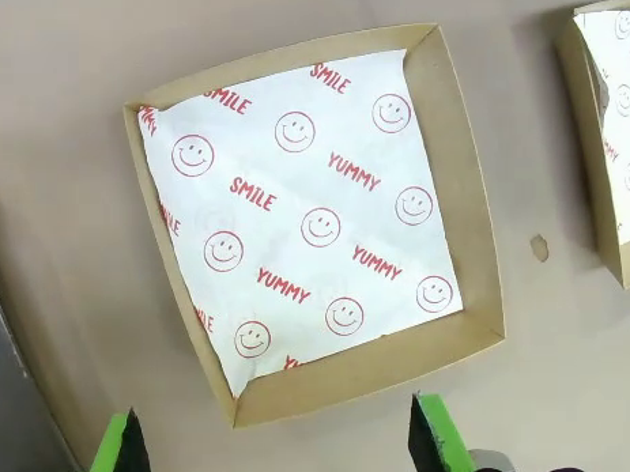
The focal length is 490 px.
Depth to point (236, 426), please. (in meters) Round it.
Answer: Looks like 0.20 meters.
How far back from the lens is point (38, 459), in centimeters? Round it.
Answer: 22 centimeters.
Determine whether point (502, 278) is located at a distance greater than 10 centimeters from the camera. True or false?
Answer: True
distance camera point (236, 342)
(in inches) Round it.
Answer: 9 inches.
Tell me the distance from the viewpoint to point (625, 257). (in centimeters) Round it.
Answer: I'd say 24 centimeters.
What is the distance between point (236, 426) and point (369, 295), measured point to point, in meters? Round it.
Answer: About 0.09 meters, straight-line.
